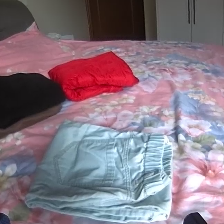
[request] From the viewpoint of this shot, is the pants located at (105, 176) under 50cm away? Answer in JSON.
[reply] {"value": true}
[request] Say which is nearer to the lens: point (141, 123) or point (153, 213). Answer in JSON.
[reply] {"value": "point (153, 213)"}
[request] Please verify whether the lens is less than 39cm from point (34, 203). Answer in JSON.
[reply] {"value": true}
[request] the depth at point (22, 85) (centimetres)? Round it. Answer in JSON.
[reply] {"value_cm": 58}
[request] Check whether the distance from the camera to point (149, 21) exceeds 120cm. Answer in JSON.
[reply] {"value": true}
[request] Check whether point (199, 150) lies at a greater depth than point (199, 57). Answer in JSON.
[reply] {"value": false}
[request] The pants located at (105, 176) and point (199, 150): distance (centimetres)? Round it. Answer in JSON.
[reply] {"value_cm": 20}
